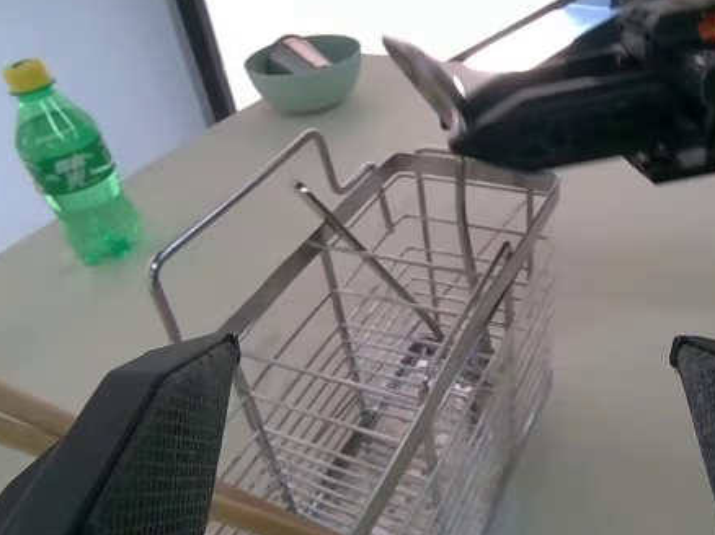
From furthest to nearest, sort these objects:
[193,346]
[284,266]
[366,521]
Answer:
1. [284,266]
2. [366,521]
3. [193,346]

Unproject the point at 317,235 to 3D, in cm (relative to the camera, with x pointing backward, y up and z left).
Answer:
(-23.3, 1.1, 1.4)

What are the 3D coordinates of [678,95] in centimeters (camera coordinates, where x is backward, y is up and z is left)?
(-20.5, 5.6, -10.3)

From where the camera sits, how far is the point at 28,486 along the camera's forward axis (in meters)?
0.062

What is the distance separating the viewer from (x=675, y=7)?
0.667 ft

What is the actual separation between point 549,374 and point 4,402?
0.270 metres

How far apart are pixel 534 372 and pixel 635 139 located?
0.500ft

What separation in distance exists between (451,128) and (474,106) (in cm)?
1.3

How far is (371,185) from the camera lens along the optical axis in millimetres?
256

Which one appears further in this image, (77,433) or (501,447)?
(501,447)

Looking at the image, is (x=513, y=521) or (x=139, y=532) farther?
(x=513, y=521)

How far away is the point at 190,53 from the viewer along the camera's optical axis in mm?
1009

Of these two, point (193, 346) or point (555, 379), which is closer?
point (193, 346)

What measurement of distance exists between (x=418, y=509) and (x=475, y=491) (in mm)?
72

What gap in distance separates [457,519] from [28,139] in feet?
1.458

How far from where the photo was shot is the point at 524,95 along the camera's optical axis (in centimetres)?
21.2

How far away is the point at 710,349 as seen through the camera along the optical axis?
8.7 centimetres

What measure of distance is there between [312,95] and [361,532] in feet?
2.135

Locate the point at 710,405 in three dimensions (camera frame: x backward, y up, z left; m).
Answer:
(-0.088, -0.020, -0.051)

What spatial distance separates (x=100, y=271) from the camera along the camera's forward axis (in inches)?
22.18

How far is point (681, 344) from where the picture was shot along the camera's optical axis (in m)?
0.096

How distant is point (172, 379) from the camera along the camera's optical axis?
77mm

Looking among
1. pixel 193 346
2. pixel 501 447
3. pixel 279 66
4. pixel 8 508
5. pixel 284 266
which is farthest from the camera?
pixel 279 66
